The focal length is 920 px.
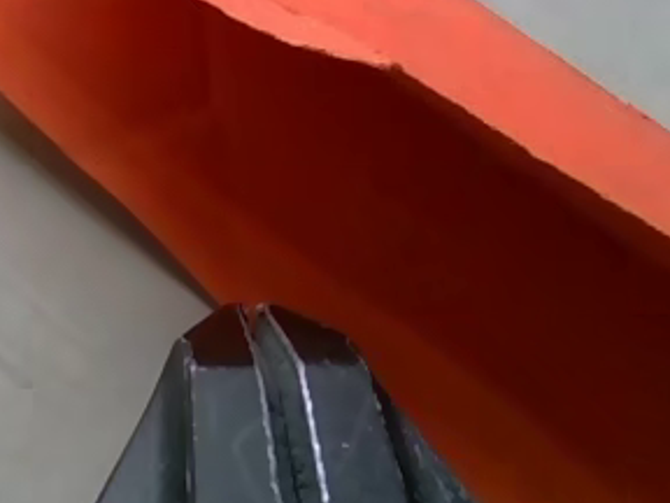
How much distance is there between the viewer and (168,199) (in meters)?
0.111

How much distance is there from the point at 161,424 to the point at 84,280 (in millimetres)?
37

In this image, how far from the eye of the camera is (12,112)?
11.2cm

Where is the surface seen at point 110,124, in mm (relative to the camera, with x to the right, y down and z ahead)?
(-28, -16, 113)

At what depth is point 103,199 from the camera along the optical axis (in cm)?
10.9

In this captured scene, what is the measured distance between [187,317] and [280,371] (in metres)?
0.032

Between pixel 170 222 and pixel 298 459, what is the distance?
0.051m

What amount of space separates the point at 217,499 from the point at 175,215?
5.4cm

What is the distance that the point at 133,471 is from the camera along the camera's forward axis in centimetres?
6.8

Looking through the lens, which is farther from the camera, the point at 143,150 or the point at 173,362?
the point at 143,150

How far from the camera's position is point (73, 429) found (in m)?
0.093

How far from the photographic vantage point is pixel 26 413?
0.303 feet

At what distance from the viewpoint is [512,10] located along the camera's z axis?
0.146 metres

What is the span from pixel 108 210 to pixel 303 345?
0.137 feet

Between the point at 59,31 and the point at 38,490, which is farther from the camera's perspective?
the point at 59,31

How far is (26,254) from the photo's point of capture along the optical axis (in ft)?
0.337

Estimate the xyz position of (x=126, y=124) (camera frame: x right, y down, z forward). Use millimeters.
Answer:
(-26, -16, 114)

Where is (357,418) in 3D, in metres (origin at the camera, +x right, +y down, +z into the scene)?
(0.002, 0.013, 0.071)

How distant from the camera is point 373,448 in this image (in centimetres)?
6.8
